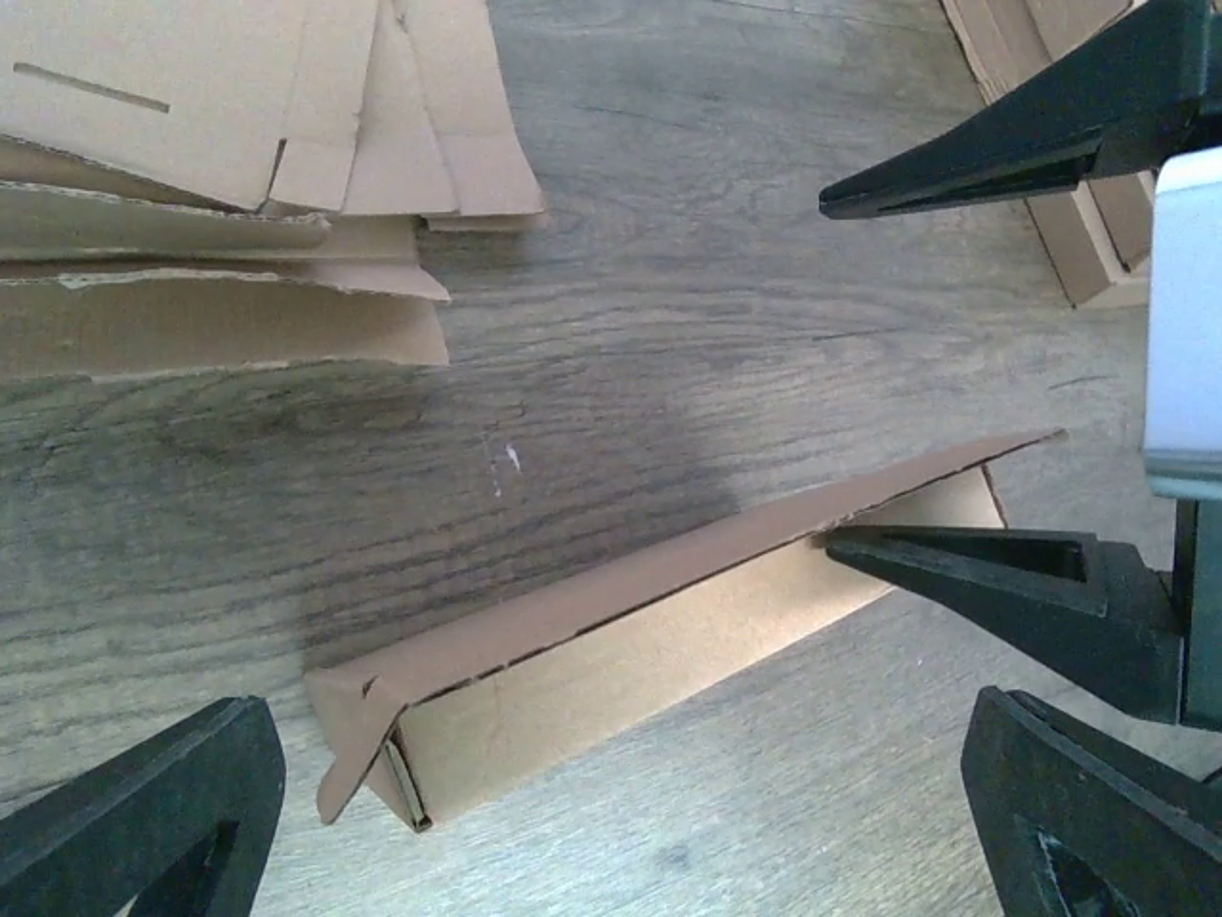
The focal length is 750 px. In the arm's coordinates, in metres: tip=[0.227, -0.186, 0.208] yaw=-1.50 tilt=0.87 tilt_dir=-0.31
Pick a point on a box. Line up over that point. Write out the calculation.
Box: pixel (447, 717)
Spot straight below the gripper: (484, 739)
Offset right in the image ≈ -0.009 m
Offset up in the image ≈ 0.005 m
Image right, in the arm's axes = (cos(yaw), sin(yaw)) = (cos(-1.50), sin(-1.50)) = (0.071, -0.997)
Image up, in the arm's axes = (-sin(yaw), cos(yaw)) = (0.997, 0.071)
Move = offset right × image right + offset up × image up = -0.009 × (0.071, -0.997) + 0.005 × (0.997, 0.071) = (0.004, 0.009) m
Goal = tip + move = (0.227, -0.186) + (0.004, 0.009) = (0.231, -0.177) m
Length of the move = √(0.004² + 0.009²) = 0.010 m
Lined up before the move (within 0.02 m)? 0.010 < 0.02, so yes
